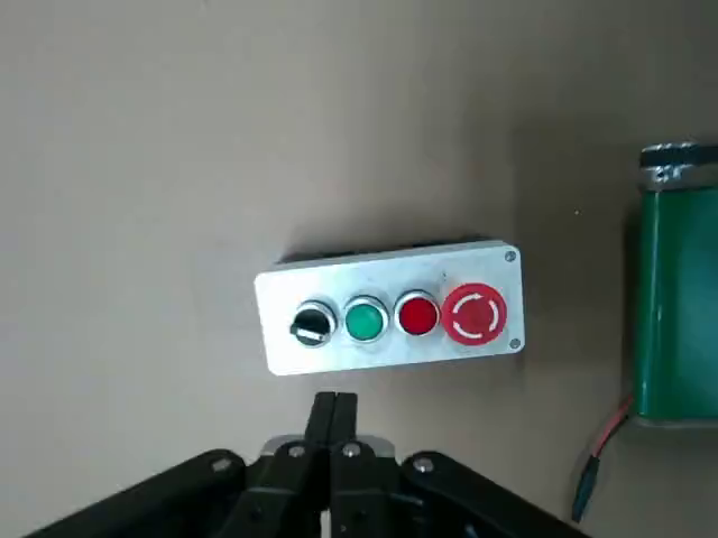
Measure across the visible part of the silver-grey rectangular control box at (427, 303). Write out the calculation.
Real span: about 16.9 cm
Edges: (260, 322), (522, 293)
Apparent span = sqrt((522 - 260)^2 + (322 - 293)^2) = 264 px
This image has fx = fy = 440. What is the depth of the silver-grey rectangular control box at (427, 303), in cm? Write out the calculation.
Depth = focal length * real span / apparent span = 440 * 16.9 / 264 = 28.2 cm
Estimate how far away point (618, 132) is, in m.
0.316
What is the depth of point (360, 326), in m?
0.270
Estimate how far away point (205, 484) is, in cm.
9.6
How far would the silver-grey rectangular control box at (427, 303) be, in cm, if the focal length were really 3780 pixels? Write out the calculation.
Depth = focal length * real span / apparent span = 3780 * 16.9 / 264 = 242.0 cm
